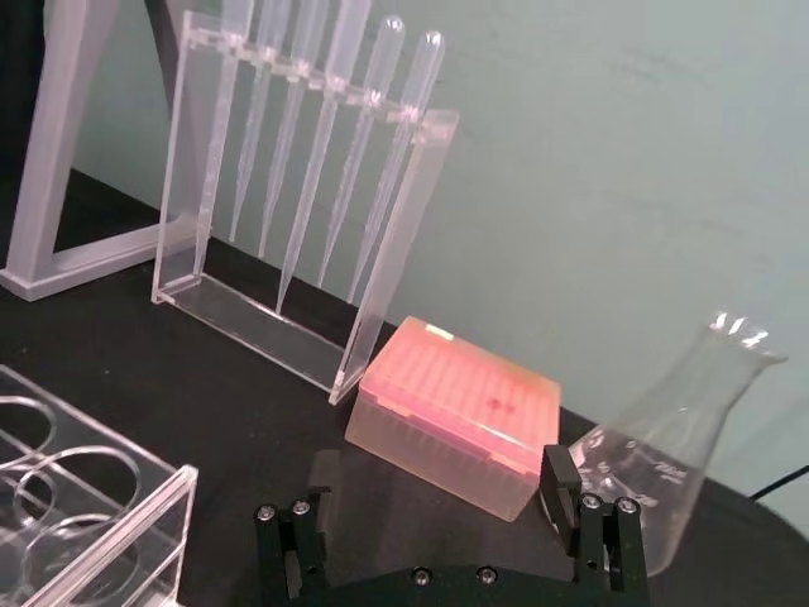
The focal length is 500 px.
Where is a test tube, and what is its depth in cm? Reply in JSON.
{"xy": [427, 57], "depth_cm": 24.4}
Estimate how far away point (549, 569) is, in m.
0.270
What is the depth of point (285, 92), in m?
0.701
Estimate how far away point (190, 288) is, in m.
0.366
